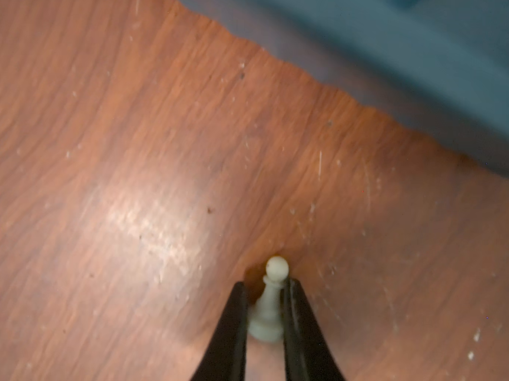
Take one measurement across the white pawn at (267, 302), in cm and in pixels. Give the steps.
True span ≈ 3.0 cm
Opposite edges: (263, 341), (272, 257)
Span in pixels = √((272 − 263)² + (341 − 257)²) = 84 px
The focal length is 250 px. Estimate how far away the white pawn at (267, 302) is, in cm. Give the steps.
Distance from the camera = focal length × true span / span in pixels = 250 × 3.0 / 84 = 8.9 cm
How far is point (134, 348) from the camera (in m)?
0.101
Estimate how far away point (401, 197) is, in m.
0.097
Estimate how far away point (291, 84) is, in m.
0.094
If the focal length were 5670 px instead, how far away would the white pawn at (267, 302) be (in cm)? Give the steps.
Distance from the camera = focal length × true span / span in pixels = 5670 × 3.0 / 84 = 202.5 cm
